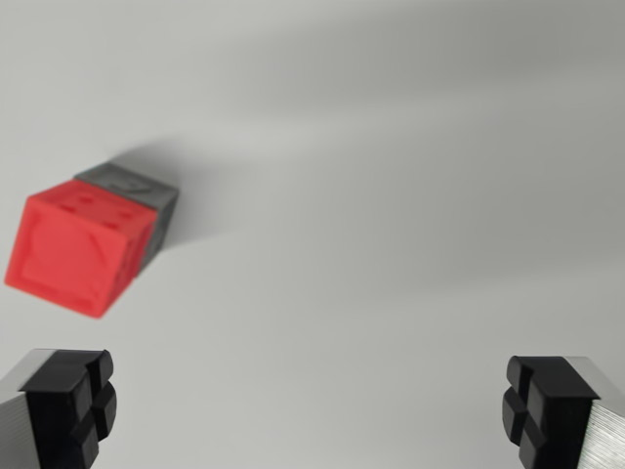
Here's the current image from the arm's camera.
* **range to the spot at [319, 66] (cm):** 34.1
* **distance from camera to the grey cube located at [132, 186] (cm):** 33.6
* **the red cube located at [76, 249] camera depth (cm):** 26.9
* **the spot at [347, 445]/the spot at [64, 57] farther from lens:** spot at [347, 445]
